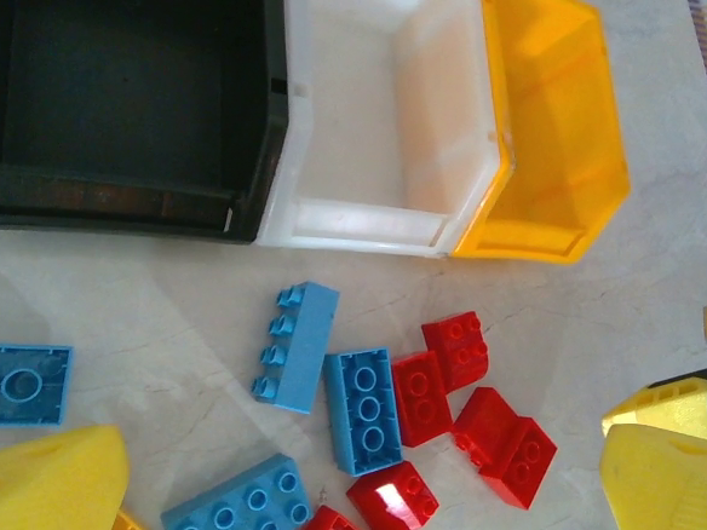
Which side of the red lego at (419, 389), right or left in the camera view, faces away from the blue brick at (292, 359)?
Right
To crop this photo so the red lego at (419, 389) stays in but the blue brick at (292, 359) is cut off, which side should I trim from, right or left?
Left
